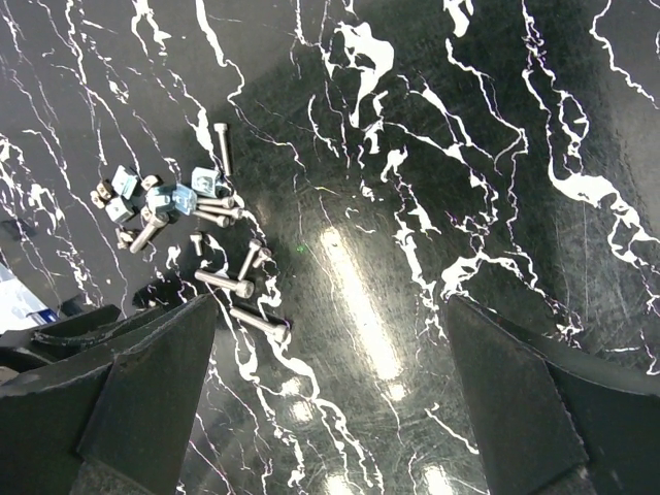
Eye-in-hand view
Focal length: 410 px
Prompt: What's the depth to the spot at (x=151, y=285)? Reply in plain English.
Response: The spot at (x=151, y=285) has a depth from the camera of 336 millimeters.

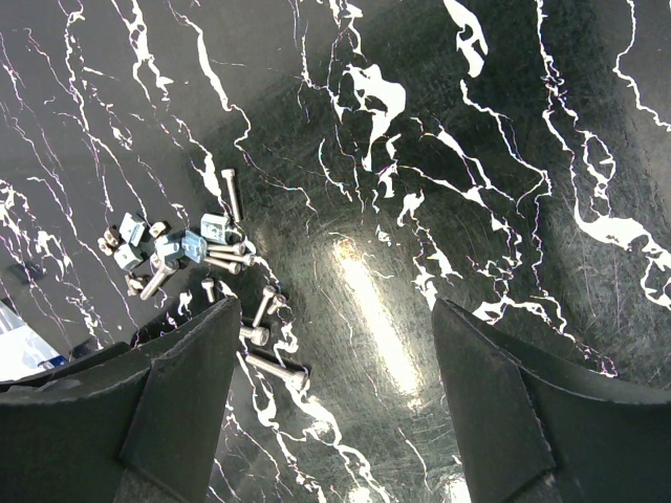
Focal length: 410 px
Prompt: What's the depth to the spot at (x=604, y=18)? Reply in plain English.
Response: The spot at (x=604, y=18) has a depth from the camera of 183 millimeters.

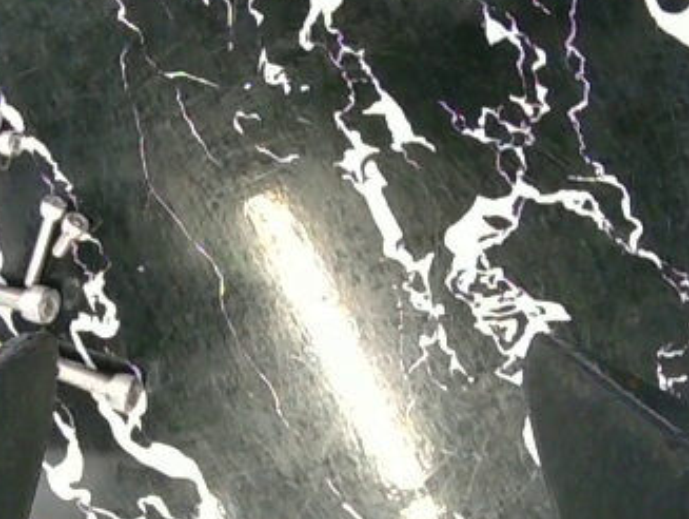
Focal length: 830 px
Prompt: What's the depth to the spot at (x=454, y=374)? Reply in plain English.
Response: The spot at (x=454, y=374) has a depth from the camera of 255 millimeters.

